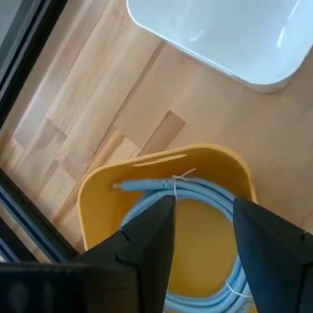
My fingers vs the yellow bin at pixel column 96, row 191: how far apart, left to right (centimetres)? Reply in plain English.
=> The side-to-side move that centers the gripper on the yellow bin at pixel column 96, row 191 is 7.6 centimetres left.
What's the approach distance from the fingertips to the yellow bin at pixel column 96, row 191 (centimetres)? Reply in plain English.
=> Measured along the approach axis, the fingertips are short of the yellow bin at pixel column 96, row 191 by 12.3 centimetres.
